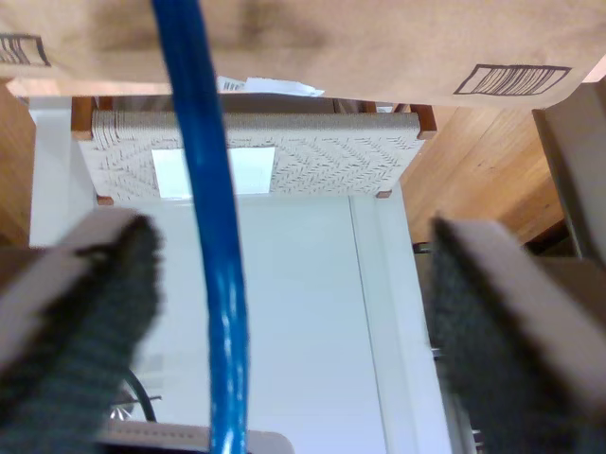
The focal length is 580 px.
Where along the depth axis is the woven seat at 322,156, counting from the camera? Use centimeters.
The woven seat at 322,156 appears at a camera distance of 169.7 centimeters.
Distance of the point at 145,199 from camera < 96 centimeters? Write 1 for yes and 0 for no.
0
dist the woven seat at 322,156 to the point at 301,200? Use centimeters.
The woven seat at 322,156 and the point at 301,200 are 26.4 centimeters apart.
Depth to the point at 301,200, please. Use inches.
From the viewpoint of this photo, the point at 301,200 is 75.8 inches away.
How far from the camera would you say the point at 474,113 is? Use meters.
The z-distance from the camera to the point at 474,113 is 2.490 meters.
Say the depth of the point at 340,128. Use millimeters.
From the viewpoint of this photo, the point at 340,128 is 1576 millimeters away.
